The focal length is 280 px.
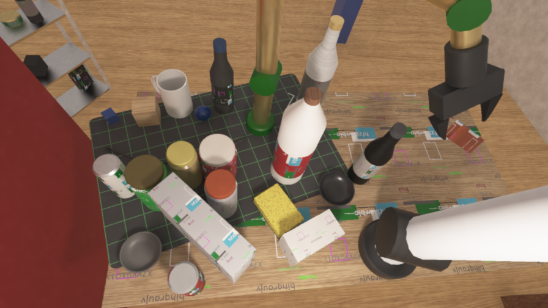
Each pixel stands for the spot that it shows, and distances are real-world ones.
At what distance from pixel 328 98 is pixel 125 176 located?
2.029 ft

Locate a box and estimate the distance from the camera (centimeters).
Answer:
(310, 237), 60.2 centimeters

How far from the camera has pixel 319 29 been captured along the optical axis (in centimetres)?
247.1

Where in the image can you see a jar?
(185,163)

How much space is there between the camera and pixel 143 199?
0.598m

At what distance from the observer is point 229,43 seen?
7.431 ft

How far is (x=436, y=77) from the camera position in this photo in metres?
2.351

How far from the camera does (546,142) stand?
2140 millimetres

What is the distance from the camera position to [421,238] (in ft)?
1.597

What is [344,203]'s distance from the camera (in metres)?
0.720

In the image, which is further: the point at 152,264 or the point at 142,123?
the point at 142,123

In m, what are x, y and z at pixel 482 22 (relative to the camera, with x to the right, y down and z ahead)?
(0.340, -0.215, 0.465)

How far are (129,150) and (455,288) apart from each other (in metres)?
1.772

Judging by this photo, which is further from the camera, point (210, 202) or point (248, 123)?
point (248, 123)

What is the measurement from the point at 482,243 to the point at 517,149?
229.6 cm

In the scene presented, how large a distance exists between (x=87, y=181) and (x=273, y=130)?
0.715 metres

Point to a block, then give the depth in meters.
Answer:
(146, 111), 0.729 meters

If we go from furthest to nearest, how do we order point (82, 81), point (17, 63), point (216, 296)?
1. point (82, 81)
2. point (17, 63)
3. point (216, 296)

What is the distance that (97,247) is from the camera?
3.539 ft

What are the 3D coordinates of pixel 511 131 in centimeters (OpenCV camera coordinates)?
(180.4, -16.9, 216.0)
